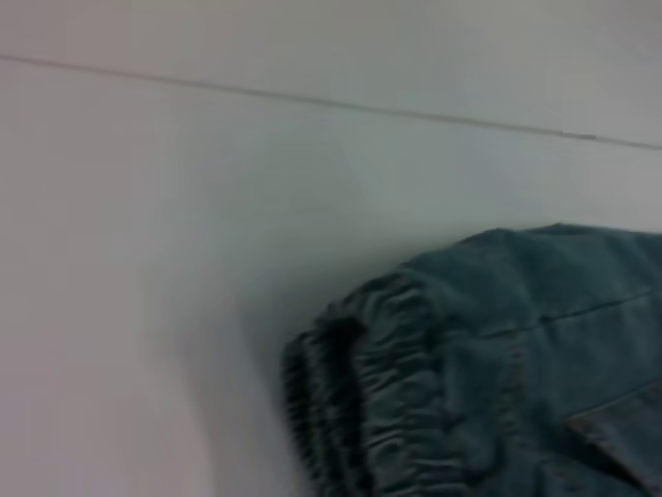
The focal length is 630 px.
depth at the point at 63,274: 26.7 cm
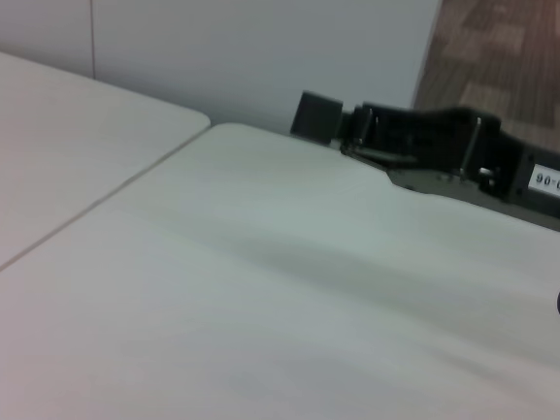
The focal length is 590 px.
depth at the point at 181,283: 41.9 cm
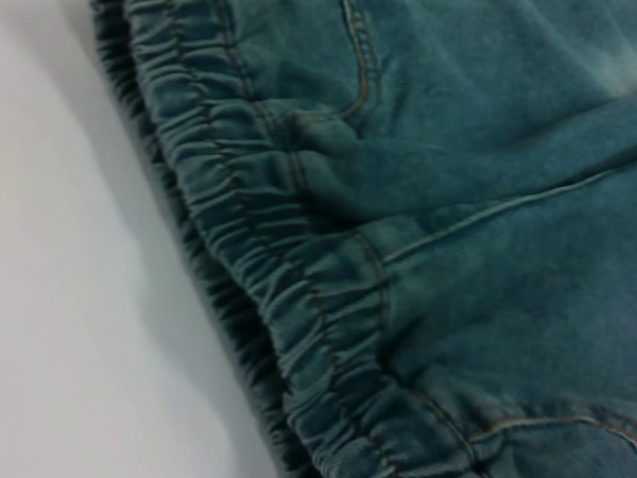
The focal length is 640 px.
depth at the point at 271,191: 21.3 cm
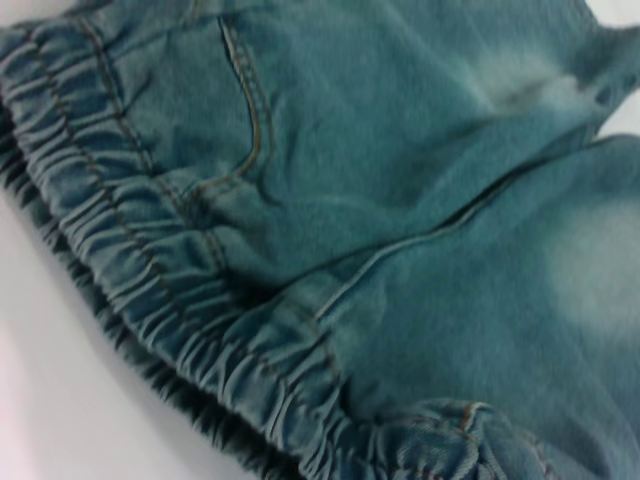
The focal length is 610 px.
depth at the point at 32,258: 21.3 cm
